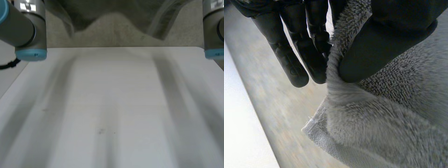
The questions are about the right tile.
Estimate how far from the lens the point at column 326, row 157 is. Measure in cm. 50 cm.
